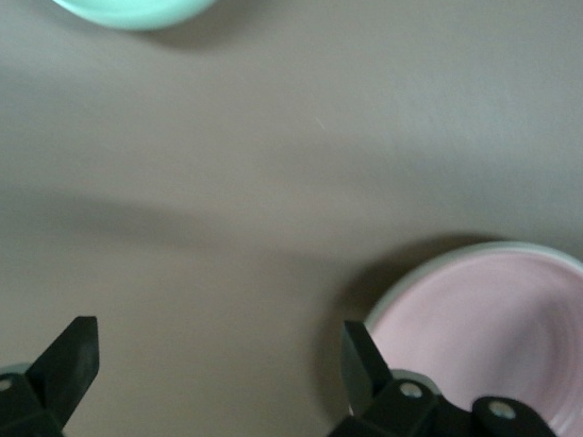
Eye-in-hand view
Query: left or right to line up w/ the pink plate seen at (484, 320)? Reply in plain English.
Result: In this image, the pink plate seen at (484, 320) sits on the gripper's right.
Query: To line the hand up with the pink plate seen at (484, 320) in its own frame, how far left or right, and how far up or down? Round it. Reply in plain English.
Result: To line the gripper up with the pink plate seen at (484, 320) in its own frame, it should move 18 centimeters to the right and 5 centimeters down.
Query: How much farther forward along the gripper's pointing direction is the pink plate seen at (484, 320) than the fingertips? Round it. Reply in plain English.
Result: The fingertips would draw level with the pink plate seen at (484, 320) after a forward move of 13 centimeters.
